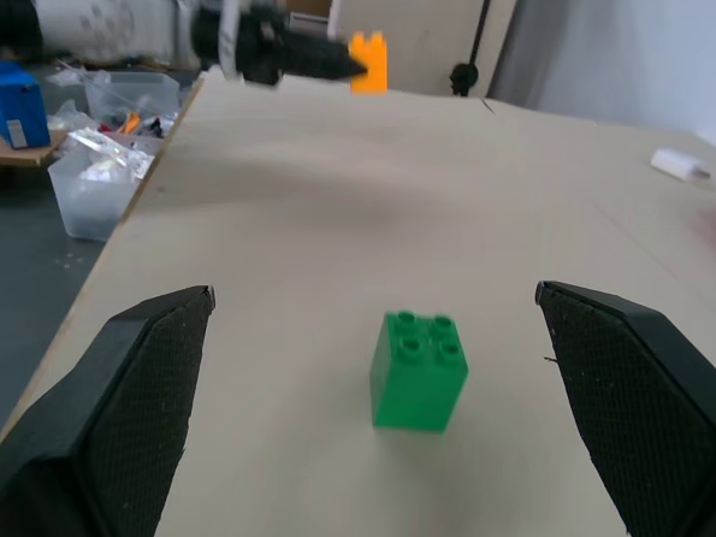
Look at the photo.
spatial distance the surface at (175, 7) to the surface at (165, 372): 31.5 centimeters
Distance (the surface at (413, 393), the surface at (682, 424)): 13.2 centimeters
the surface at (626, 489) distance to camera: 7.3 centimeters
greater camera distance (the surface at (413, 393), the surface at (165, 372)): the surface at (413, 393)
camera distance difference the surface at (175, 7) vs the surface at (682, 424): 24.8 centimeters
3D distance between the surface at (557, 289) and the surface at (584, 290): 0.6 centimeters
